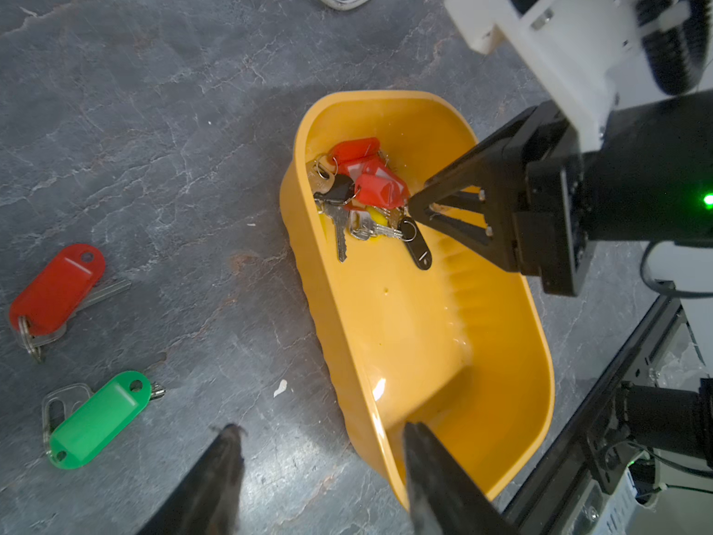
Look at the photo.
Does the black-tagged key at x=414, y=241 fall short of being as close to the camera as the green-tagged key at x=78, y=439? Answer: Yes
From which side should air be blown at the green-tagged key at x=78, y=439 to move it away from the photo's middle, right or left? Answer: Right
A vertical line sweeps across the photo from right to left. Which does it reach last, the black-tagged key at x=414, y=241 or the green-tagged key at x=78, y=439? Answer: The green-tagged key
